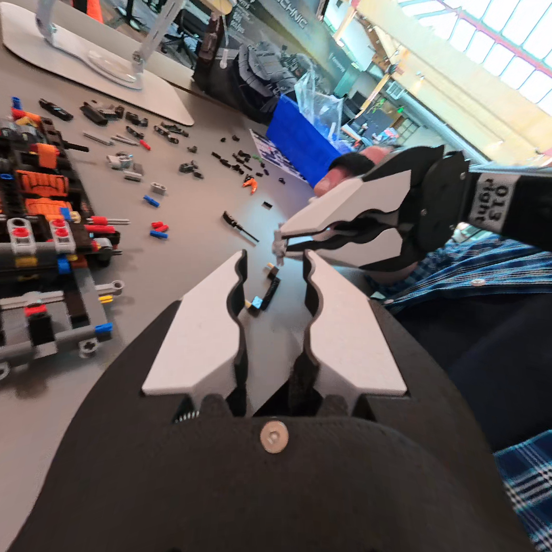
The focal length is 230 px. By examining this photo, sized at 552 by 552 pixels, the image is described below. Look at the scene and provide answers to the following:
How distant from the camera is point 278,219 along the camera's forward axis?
15.23 inches

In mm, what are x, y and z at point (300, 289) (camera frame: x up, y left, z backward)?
(-18, -31, -300)

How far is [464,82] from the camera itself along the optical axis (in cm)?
466.2

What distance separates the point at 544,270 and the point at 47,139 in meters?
0.449

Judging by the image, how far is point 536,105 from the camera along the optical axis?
13.827ft

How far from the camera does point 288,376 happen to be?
211 millimetres

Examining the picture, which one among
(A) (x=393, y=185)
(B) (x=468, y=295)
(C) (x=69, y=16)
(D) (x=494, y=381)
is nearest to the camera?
(A) (x=393, y=185)

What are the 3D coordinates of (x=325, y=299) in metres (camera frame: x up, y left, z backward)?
(-0.009, -0.020, -0.093)

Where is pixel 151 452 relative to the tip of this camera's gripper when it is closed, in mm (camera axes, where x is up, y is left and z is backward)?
(-51, 25, 105)

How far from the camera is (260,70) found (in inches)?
23.15

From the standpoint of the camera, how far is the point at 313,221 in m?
0.147

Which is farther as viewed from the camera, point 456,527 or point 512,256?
point 512,256

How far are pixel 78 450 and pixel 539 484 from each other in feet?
0.701

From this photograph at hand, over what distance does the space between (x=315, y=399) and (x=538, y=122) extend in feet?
22.614

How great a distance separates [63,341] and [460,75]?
718.8 centimetres

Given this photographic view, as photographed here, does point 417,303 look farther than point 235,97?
No

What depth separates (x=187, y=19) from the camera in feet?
10.236

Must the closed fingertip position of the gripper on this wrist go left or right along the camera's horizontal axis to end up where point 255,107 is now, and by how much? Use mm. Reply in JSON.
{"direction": "left", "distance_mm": 59}

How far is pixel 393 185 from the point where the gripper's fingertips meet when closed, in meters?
0.093

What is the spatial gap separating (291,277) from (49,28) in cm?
44.3

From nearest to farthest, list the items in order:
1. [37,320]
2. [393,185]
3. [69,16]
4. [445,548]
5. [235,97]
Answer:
[445,548]
[37,320]
[393,185]
[69,16]
[235,97]

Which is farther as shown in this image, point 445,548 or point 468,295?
point 468,295

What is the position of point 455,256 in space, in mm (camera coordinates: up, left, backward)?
(28, -256, -330)

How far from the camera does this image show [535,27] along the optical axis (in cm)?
380.7

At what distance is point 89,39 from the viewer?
398 millimetres

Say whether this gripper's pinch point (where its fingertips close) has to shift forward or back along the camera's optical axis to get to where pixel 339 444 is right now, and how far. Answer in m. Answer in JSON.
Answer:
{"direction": "back", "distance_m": 0.104}

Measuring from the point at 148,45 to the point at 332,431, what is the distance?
0.589 m
